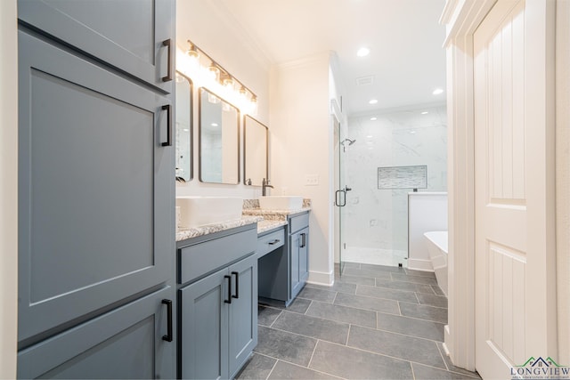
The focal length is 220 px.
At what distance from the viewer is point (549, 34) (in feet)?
2.15

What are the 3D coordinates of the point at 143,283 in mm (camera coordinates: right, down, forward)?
(-455, 301, 709)

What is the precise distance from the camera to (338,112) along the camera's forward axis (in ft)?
9.84

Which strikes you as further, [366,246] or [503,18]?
[366,246]

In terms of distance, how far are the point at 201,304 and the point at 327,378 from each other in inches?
34.5

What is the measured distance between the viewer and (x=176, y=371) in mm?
838

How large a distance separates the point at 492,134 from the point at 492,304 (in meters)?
0.87

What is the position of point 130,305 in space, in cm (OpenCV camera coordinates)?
(-47, 35, 67)

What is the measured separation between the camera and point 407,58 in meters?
2.65

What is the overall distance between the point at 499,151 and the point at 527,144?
15.3 inches

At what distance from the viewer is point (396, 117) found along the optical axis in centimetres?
416

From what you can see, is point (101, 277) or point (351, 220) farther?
point (351, 220)

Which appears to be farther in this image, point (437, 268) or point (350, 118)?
point (350, 118)

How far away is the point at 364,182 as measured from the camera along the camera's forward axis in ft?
14.3

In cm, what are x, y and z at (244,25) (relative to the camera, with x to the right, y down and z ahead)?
(-40, -161, 215)

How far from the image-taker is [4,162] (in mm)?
401

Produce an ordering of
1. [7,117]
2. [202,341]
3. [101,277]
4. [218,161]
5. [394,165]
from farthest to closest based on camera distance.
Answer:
[394,165] → [218,161] → [202,341] → [101,277] → [7,117]

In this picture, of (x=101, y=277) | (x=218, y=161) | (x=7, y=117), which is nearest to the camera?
(x=7, y=117)

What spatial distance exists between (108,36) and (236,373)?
1575 mm

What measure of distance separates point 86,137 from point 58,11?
0.30 meters

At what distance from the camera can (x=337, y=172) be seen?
9.81 ft

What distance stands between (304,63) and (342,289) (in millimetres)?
2676

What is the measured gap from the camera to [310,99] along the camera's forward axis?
2.64 metres
